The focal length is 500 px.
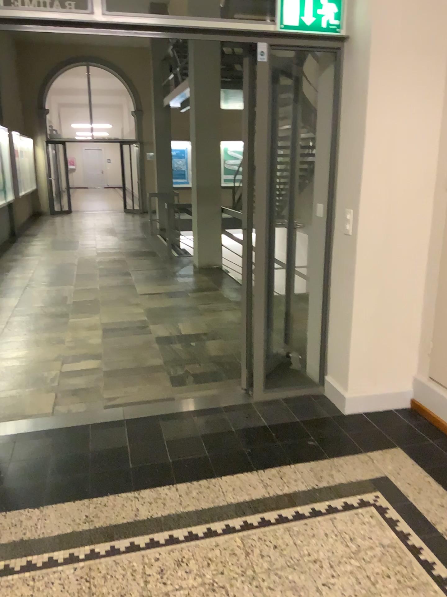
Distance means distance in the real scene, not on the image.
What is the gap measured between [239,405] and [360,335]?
862 mm

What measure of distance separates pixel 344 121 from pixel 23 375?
276 cm

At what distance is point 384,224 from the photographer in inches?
109

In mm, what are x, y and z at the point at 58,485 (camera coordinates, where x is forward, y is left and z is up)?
(2355, 781, -916)

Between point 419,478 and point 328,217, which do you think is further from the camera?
point 328,217

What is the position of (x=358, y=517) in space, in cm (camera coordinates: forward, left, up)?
(213, -59, -97)

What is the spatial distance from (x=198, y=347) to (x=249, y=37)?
237cm

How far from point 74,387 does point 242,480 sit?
152 centimetres

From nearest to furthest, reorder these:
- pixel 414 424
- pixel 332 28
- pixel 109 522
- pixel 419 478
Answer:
pixel 109 522 → pixel 419 478 → pixel 332 28 → pixel 414 424

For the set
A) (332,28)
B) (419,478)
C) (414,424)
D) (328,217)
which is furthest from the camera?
(328,217)

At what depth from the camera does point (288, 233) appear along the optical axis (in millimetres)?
3402

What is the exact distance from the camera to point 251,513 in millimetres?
2164

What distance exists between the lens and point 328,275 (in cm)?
328

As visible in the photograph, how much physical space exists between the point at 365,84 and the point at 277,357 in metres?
1.94

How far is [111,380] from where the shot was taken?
11.5 ft

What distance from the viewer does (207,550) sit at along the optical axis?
196 centimetres

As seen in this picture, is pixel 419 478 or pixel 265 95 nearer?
pixel 419 478

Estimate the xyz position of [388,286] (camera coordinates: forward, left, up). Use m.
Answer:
(2.88, -0.97, 0.03)

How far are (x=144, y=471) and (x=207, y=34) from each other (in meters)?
2.24

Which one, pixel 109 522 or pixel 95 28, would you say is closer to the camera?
pixel 109 522

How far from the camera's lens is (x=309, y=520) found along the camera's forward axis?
2123 millimetres

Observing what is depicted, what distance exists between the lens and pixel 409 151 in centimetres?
270

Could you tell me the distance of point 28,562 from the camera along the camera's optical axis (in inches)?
74.7
